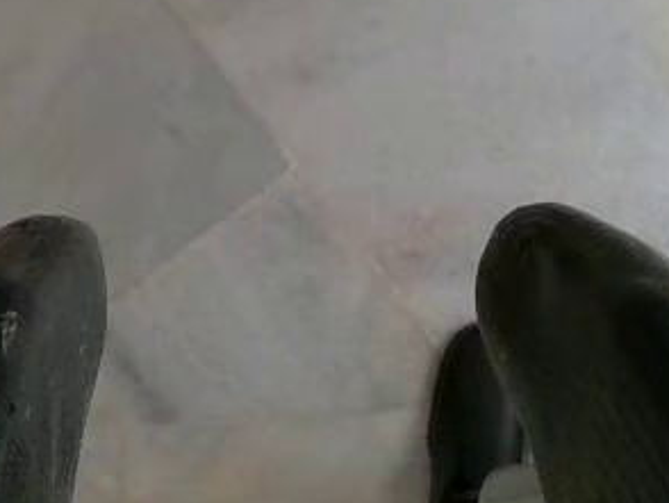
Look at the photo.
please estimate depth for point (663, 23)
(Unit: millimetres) about 696 mm
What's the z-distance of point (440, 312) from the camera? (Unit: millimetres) about 695 mm
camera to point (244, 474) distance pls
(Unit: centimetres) about 70 cm
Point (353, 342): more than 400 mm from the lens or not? yes
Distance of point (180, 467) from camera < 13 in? no
